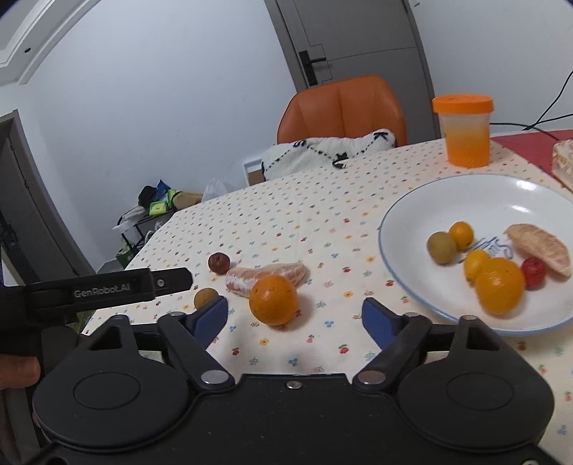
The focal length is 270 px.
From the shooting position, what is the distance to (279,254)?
30.4 cm

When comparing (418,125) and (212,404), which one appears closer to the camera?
(212,404)

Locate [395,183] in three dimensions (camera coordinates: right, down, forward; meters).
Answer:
(0.146, -0.076, 0.362)

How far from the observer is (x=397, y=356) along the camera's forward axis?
0.214 feet

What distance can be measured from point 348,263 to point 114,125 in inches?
83.29

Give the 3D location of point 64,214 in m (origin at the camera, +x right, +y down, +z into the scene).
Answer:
(-2.328, -0.228, 1.980)

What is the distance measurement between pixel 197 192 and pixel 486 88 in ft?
6.216

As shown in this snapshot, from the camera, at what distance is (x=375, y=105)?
0.782 meters

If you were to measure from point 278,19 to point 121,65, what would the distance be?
3.775ft

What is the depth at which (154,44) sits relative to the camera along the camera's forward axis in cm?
127.6

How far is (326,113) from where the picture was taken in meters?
0.892

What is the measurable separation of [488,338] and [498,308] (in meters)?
0.091

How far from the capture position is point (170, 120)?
5.162 feet

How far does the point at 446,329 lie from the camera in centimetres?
8.0

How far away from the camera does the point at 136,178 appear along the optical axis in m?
1.800

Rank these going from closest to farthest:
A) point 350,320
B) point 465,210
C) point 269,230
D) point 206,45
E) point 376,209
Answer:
1. point 350,320
2. point 465,210
3. point 376,209
4. point 269,230
5. point 206,45

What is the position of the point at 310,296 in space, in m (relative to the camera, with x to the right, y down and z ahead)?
(0.014, 0.053, 0.232)

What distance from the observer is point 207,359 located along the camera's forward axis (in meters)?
0.064

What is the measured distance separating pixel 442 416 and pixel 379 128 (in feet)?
2.882

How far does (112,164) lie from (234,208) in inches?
75.49

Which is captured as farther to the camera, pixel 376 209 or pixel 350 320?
pixel 376 209

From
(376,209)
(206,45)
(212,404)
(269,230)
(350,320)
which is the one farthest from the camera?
(206,45)

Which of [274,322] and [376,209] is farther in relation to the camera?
[376,209]
